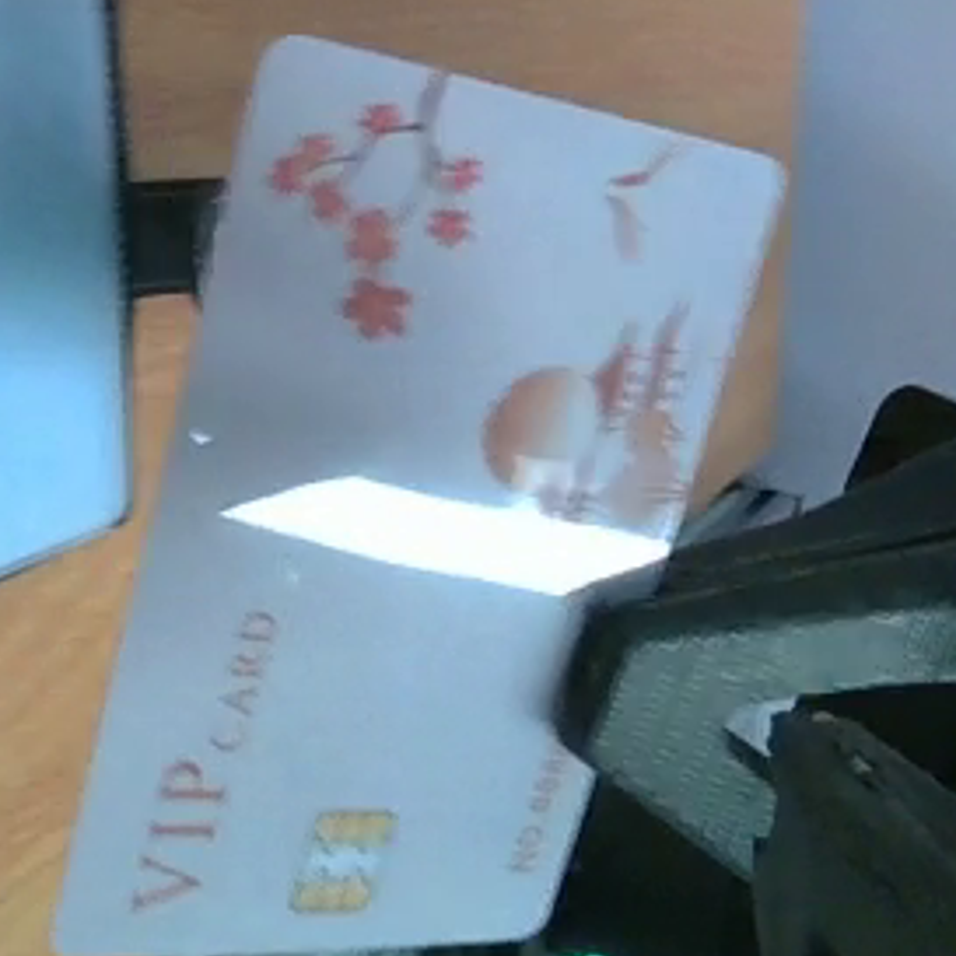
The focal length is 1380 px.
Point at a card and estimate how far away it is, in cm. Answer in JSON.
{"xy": [478, 288], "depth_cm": 12.2}
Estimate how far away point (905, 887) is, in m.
0.08
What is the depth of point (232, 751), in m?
0.12
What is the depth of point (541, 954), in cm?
44.2
